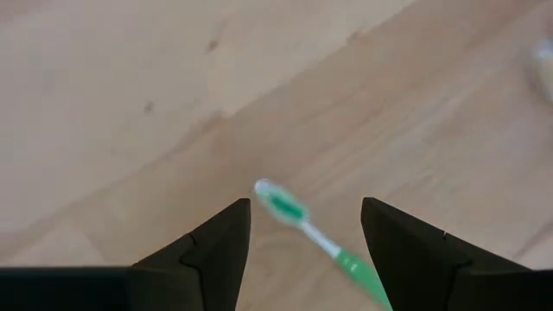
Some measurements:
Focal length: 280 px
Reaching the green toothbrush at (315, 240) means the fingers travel 12 millimetres right, 48 millimetres down and 44 millimetres forward.
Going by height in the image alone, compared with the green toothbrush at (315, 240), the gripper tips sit higher.
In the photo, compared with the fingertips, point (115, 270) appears lower.
